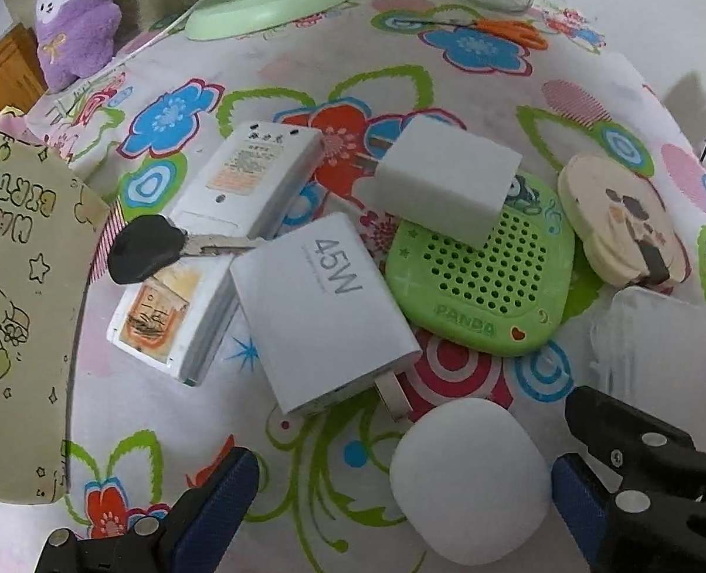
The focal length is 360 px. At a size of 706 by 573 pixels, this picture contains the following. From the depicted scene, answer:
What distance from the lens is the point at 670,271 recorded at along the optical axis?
0.123 m

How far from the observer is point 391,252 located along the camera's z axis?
0.453 feet

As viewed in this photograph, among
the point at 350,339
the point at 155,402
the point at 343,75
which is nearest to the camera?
the point at 350,339

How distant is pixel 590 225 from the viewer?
0.128m

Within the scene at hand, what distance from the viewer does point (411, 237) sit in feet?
0.456

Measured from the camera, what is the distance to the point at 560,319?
0.402 ft

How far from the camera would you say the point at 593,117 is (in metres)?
0.184

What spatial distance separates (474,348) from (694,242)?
16.7 cm

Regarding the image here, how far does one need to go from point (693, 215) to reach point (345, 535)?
10.37 inches

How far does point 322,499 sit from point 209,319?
7.5 cm

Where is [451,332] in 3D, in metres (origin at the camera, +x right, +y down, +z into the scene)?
(0.035, 0.016, 0.123)

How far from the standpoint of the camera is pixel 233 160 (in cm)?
15.1

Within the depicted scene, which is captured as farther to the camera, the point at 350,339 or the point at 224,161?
the point at 224,161

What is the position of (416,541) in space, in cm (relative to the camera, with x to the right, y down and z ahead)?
(1.9, 8.6, 9.9)

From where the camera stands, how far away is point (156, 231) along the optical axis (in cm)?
12.9

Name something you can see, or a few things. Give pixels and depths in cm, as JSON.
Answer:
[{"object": "green Panda case", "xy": [481, 286], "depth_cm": 12.9}, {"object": "white remote", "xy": [244, 182], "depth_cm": 14.4}, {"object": "rounded white case", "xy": [469, 478], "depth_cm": 9.3}, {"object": "white cube adapter", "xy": [449, 180], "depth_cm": 11.9}, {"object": "black-headed key", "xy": [144, 248], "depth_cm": 12.6}]

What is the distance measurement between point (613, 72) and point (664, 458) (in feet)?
1.077

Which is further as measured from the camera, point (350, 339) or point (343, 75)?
point (343, 75)
